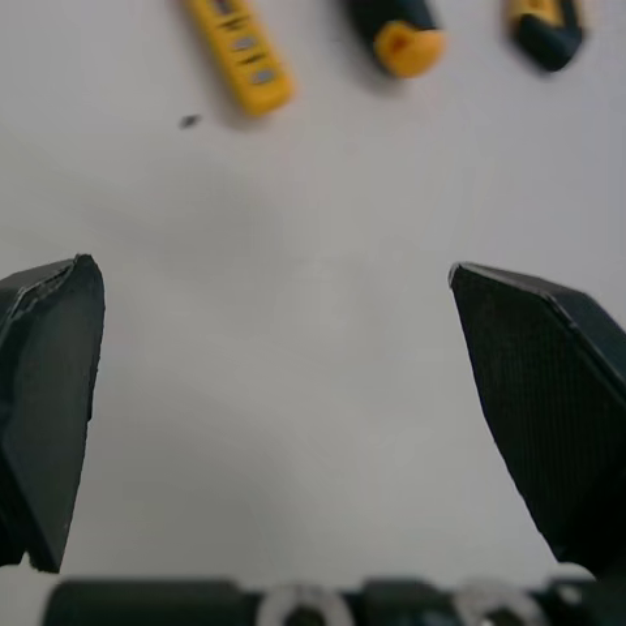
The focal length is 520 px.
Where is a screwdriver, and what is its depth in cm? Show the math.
Location: (548, 26)
Opposite edges: (513, 35), (583, 35)
Apparent span = 583 - 513 = 70 px
Actual span ≈ 3.2 cm
Distance from the camera = focal length × actual span / apparent span = 520 × 3.2 / 70 = 23.8 cm
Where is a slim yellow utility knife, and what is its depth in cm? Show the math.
Location: (261, 84)
Opposite edges: (216, 62), (265, 35)
Apparent span = √((265 - 216)² + (62 - 35)²) = 56 px
Actual span ≈ 2.0 cm
Distance from the camera = focal length × actual span / apparent span = 520 × 2.0 / 56 = 18.6 cm
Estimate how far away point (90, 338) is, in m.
0.090
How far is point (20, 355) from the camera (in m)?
0.061
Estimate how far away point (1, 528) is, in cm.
6.0
